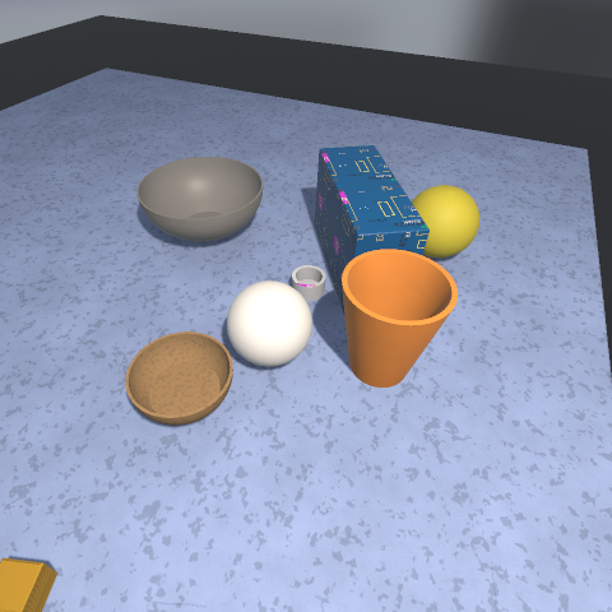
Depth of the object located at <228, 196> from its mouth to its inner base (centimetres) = 5.0
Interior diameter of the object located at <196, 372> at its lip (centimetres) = 7.2
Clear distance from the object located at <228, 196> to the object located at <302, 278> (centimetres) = 7.6
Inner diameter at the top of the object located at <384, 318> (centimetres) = 6.9
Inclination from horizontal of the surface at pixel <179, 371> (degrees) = 1
